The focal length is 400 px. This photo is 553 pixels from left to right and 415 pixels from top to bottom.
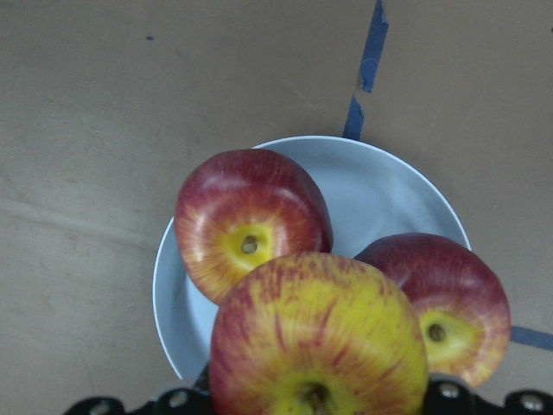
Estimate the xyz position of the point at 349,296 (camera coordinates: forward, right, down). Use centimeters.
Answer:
(11.2, 1.9, 2.6)

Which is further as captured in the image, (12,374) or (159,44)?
(12,374)

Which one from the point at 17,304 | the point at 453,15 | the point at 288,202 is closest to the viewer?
the point at 288,202

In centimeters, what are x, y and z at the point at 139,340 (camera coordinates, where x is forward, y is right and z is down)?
(25.8, -9.2, 8.8)

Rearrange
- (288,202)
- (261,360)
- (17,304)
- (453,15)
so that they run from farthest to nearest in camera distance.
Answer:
(17,304) → (453,15) → (288,202) → (261,360)

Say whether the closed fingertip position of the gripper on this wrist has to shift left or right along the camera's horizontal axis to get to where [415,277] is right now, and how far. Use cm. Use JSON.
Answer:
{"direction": "right", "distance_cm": 4.9}

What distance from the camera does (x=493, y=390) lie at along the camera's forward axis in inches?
9.86

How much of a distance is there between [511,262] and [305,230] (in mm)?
145

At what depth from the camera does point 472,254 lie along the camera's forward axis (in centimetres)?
18.7

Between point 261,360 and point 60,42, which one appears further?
point 60,42

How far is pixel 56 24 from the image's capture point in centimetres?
23.4

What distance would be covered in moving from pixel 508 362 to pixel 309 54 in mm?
223

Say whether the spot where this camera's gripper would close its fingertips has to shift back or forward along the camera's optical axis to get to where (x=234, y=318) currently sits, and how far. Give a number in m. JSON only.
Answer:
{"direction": "back", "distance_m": 0.043}

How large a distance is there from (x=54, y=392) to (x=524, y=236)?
0.32 meters

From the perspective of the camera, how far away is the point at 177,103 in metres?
0.24

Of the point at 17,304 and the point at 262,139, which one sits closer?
the point at 262,139

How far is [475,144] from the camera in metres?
0.23

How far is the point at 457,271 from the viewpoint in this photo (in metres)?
0.18

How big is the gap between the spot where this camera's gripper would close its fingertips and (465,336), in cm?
7.2

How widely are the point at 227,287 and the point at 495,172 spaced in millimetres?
168

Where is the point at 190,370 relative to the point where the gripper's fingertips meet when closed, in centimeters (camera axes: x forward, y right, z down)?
(8.2, -6.6, 4.0)

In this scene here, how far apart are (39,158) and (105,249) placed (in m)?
0.07

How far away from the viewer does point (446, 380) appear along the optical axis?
0.367 ft

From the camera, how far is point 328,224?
7.19 inches

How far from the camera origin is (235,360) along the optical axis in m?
0.11

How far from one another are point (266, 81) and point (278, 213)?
0.320ft

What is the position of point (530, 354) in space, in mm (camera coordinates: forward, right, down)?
(246, 154, 93)
